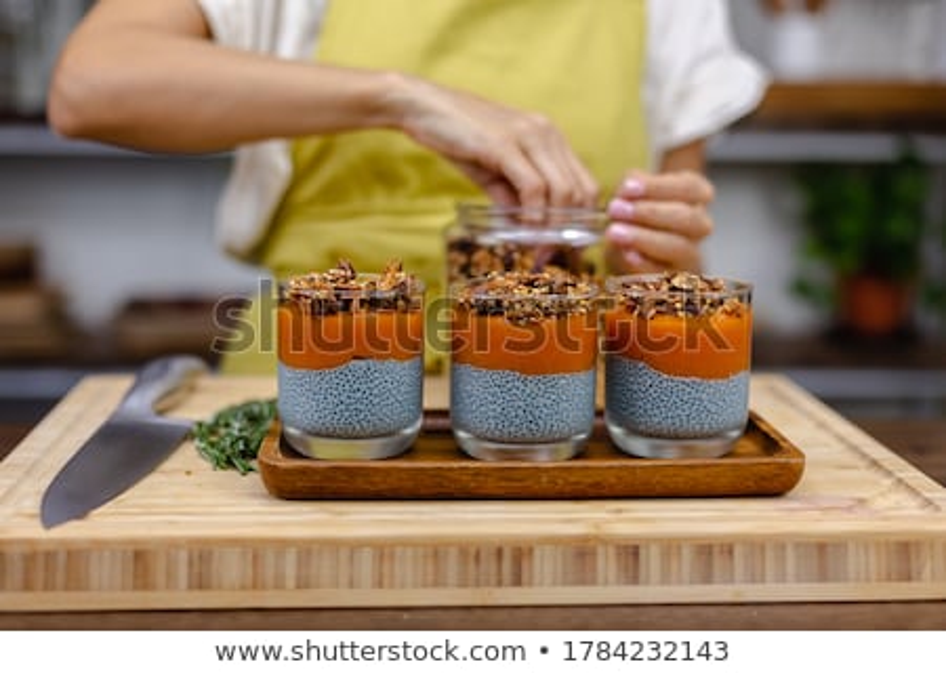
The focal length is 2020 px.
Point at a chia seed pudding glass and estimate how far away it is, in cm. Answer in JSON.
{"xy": [350, 362], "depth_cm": 108.5}
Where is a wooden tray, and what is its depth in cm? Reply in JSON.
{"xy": [532, 478], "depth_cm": 108.1}
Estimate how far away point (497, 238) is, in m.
1.306
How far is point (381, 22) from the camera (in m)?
1.480
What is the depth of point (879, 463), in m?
1.154
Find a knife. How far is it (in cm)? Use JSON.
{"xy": [125, 442], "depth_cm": 117.8}
